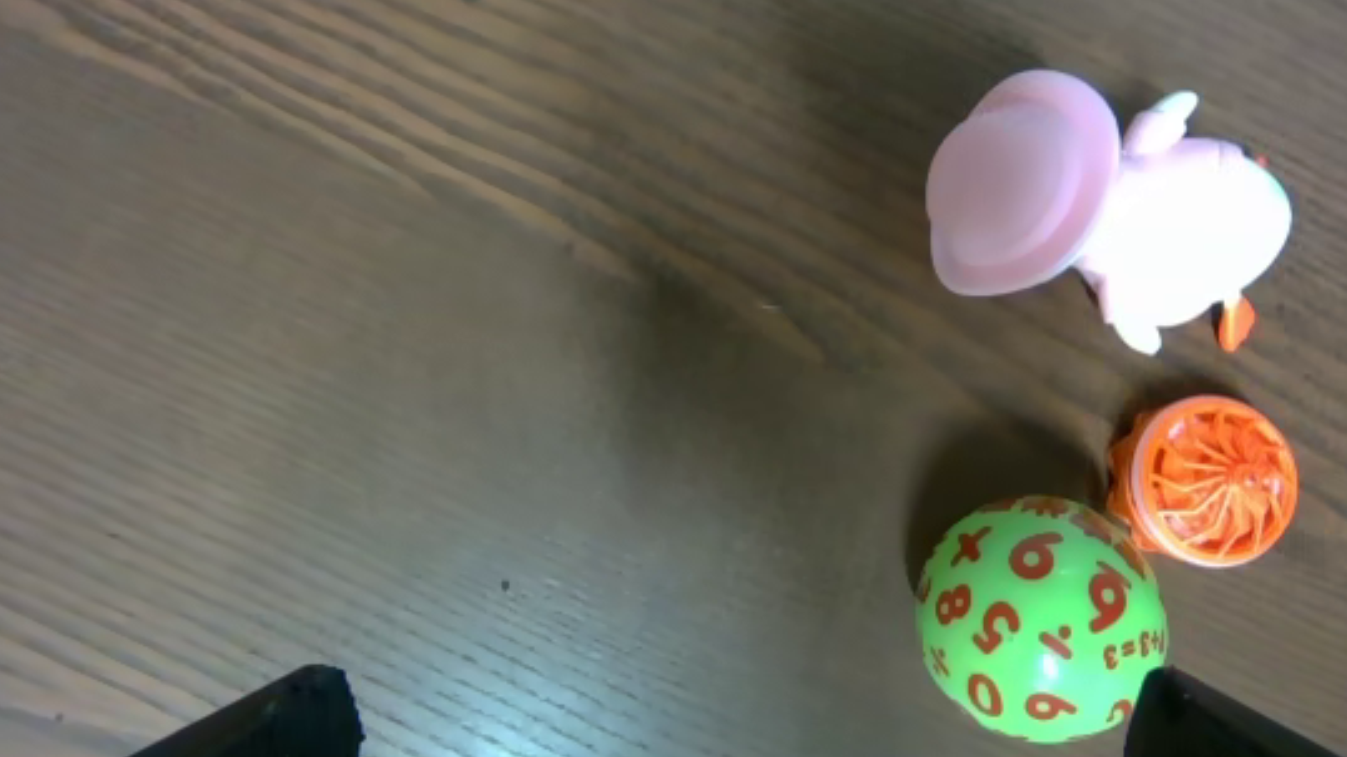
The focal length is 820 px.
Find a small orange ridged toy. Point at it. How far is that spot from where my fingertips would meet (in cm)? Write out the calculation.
Where the fingertips would meet: at (718, 713), depth ~ 9.5 cm
Small orange ridged toy: at (1205, 462), depth ~ 24.4 cm
Ahead = object depth - fingertip depth = 24.4 - 9.5 = 14.9 cm
Right of the fingertips ~ 14.5 cm
Down from the fingertips ~ -2.2 cm
Distance = sqrt(ahead**2 + right**2 + down**2) = sqrt(14.9**2 + 14.5**2 + (-2.2)**2) = 20.9 cm
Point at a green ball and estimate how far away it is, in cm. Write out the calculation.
Location: (1042, 622)
Edges: (1011, 502), (1070, 738)
Size in pixels = sqrt((1070 - 1011)**2 + (738 - 502)**2) = 243 px
Actual size ~ 6.1 cm
Depth = focal length * actual size / size in pixels = 820 * 6.1 / 243 = 20.6 cm
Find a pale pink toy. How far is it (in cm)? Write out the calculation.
Location: (1155, 209)
Edges: (939, 149), (1275, 258)
Size in pixels = sqrt((1275 - 939)**2 + (258 - 149)**2) = 353 px
Actual size ~ 10.3 cm
Depth = focal length * actual size / size in pixels = 820 * 10.3 / 353 = 23.9 cm
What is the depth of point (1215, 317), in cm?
27.4
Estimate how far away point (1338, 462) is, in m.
0.273
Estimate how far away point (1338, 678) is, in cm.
26.7
